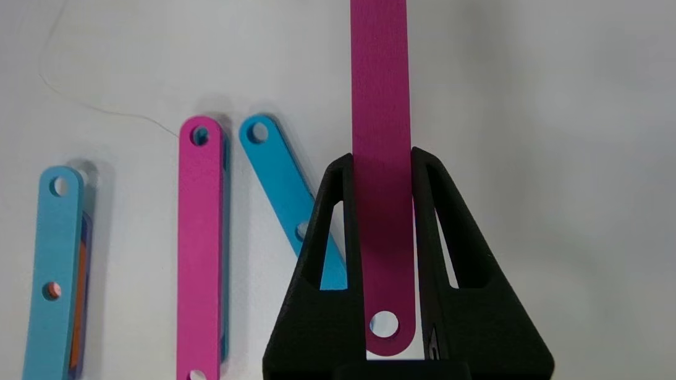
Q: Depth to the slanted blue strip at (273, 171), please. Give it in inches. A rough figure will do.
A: 7 in
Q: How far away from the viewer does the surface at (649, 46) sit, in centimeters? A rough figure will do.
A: 17 cm
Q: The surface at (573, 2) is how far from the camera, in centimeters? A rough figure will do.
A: 18 cm
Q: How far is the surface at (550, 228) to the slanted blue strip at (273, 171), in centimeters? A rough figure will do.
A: 13 cm
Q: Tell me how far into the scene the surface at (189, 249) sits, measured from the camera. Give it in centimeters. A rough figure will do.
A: 19 cm
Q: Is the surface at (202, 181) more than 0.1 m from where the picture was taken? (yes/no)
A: Yes
